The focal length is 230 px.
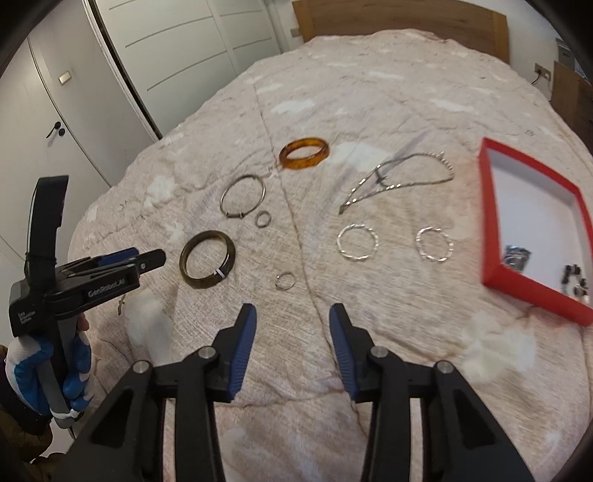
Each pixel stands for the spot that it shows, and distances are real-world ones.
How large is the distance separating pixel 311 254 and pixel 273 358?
0.333 ft

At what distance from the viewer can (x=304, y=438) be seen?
129 millimetres

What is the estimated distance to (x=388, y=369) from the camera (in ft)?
0.21

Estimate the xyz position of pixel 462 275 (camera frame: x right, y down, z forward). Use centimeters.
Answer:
(14.9, 2.2, 16.0)

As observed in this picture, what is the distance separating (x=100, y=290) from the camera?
11.8 centimetres

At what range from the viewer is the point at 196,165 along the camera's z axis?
0.37 m

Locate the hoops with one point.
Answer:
[358,243]

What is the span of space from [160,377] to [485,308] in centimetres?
22.2

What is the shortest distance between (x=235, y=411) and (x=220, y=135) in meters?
0.48

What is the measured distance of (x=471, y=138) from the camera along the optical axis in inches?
10.05

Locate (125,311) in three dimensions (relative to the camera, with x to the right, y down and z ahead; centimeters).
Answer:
(-23.0, 8.4, 24.0)

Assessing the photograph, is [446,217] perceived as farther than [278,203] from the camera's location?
No

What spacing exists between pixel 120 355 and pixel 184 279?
0.472 feet

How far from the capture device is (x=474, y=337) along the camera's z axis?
127mm

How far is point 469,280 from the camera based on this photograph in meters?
0.15

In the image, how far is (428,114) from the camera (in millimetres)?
321

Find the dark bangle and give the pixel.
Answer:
[208,264]

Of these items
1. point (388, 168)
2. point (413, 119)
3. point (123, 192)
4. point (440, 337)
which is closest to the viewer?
point (440, 337)

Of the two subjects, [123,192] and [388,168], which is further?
[123,192]

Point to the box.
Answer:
[493, 230]
